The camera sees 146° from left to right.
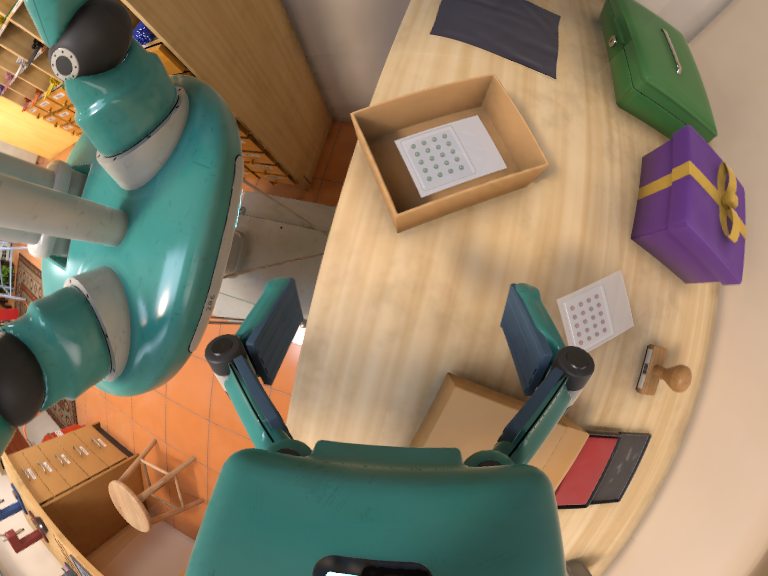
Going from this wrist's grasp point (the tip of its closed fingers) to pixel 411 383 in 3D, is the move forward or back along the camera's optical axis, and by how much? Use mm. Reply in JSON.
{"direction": "forward", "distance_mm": 152}

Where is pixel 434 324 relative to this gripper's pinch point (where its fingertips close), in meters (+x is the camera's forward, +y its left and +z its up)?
(0.152, -0.041, -0.029)

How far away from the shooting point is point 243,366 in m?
0.09

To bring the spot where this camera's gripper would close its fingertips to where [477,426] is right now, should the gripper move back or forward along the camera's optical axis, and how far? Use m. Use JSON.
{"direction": "forward", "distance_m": 0.097}

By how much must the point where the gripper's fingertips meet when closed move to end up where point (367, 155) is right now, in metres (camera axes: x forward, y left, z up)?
(0.116, 0.023, 0.125)

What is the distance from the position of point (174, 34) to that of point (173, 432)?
170.5cm

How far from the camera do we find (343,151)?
118.0cm

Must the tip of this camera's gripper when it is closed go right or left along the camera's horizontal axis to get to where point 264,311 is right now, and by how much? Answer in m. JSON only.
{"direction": "left", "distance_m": 0.055}

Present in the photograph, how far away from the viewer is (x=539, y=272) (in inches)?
11.09

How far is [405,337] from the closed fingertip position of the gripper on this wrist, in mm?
159

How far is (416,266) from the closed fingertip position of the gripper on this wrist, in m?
0.16

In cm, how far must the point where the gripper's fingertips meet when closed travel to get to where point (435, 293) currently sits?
15.8

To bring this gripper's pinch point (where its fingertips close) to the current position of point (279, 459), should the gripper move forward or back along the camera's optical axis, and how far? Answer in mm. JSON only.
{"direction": "back", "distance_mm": 85}

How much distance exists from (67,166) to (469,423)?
2.239 ft

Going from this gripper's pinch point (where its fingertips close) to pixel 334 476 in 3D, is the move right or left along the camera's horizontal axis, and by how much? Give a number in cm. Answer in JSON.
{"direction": "left", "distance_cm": 1.7}

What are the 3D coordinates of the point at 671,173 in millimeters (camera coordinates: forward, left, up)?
(208, -321, 128)

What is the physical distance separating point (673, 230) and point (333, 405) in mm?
397

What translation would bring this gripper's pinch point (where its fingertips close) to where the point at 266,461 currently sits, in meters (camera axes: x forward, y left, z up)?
(-0.086, 0.031, -0.029)

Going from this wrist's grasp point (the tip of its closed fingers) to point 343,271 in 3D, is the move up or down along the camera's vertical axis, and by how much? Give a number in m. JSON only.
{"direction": "up", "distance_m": 0.022}

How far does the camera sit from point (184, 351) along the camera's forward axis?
12.93 inches
